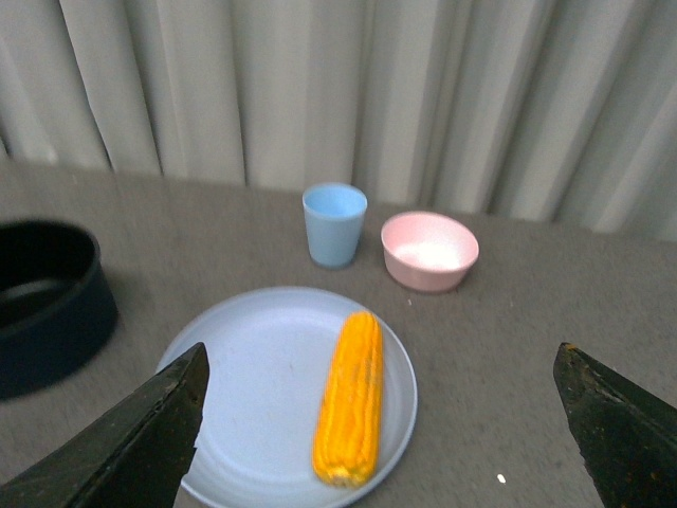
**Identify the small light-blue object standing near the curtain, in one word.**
Cup

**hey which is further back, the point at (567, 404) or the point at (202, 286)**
the point at (202, 286)

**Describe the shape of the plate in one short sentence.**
The plate is round.

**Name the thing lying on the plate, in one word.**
Corn

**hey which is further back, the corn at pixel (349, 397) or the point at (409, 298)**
Probably the point at (409, 298).

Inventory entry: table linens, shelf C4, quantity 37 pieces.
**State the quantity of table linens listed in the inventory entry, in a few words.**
37 pieces

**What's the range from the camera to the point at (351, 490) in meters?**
It's about 0.309m away.

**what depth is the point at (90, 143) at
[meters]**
Close to 0.691m.

